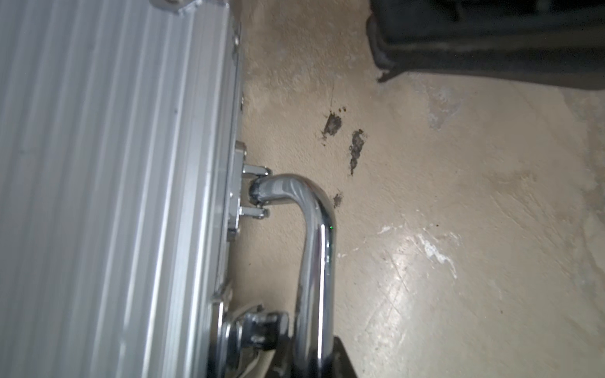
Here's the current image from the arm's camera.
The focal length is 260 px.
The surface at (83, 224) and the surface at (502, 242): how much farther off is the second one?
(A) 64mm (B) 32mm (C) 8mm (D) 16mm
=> (A) 64mm
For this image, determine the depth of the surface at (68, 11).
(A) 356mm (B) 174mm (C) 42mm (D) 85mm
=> (D) 85mm
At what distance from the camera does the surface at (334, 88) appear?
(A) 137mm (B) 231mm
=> (A) 137mm
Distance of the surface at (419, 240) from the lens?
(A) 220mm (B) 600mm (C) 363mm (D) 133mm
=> (D) 133mm
